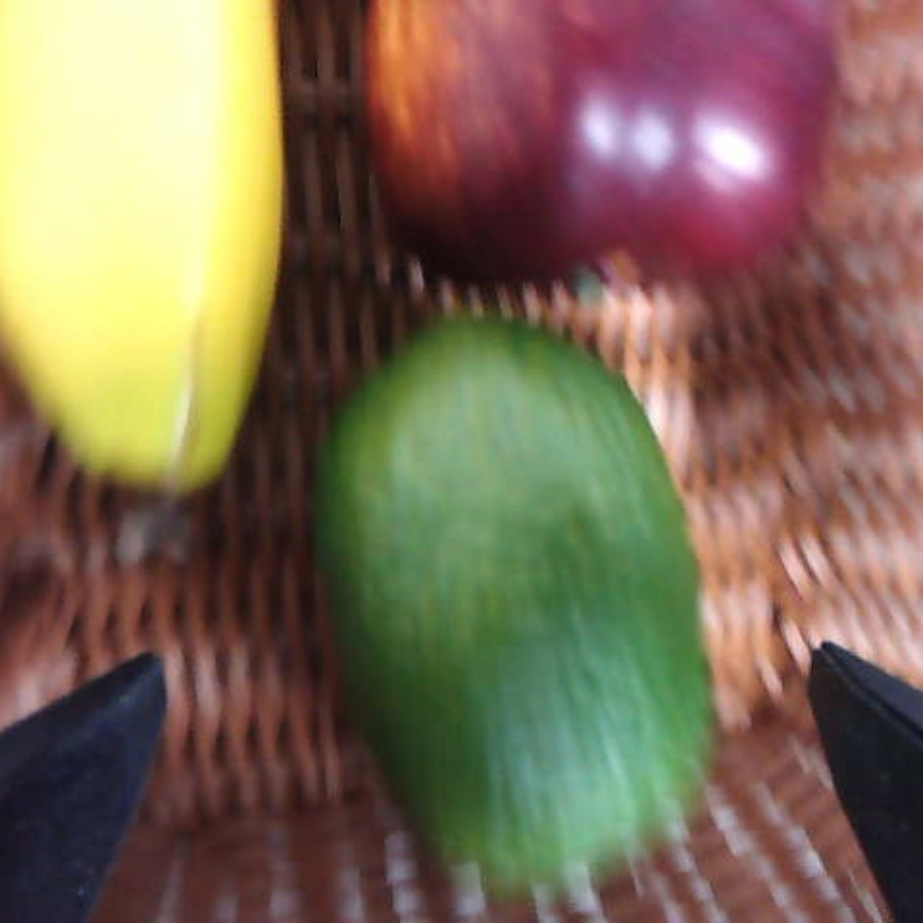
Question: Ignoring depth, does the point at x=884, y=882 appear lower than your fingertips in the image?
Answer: yes

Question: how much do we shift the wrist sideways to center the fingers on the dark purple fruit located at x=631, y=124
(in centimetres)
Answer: 1.5 to the right

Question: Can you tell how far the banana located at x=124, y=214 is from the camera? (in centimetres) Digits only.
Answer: 10.4

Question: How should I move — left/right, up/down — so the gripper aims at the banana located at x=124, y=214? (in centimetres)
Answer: 4.5 to the left and 6.2 up

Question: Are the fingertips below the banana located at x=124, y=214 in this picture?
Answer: yes

